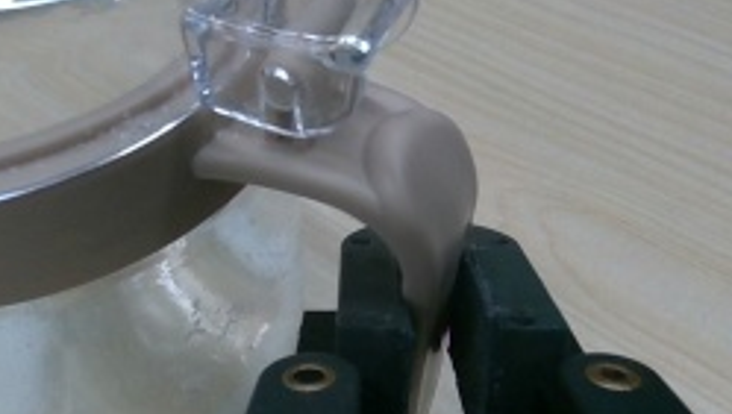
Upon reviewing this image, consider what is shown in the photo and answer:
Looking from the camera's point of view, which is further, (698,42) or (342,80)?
(698,42)

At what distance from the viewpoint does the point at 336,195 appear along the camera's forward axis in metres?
0.085

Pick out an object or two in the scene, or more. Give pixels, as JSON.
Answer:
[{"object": "clear plastic latch", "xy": [301, 39]}]

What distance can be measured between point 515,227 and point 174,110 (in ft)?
0.389

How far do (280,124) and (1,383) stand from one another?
0.096 m

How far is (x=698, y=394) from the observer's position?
151 mm

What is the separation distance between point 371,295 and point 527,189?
119 millimetres

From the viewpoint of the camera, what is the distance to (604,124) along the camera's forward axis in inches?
8.30

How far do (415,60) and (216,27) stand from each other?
152 mm

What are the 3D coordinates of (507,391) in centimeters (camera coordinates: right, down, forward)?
(1.7, 2.2, 7.5)

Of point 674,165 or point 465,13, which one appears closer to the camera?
point 674,165

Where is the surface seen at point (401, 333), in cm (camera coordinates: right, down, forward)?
(0.4, 1.5, 7.5)

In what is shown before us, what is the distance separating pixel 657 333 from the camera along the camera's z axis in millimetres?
161

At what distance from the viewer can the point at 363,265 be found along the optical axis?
9.1 centimetres

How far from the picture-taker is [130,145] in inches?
3.23

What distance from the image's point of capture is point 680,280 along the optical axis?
0.172 metres

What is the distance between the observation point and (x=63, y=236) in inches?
3.33

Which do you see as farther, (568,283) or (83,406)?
(568,283)
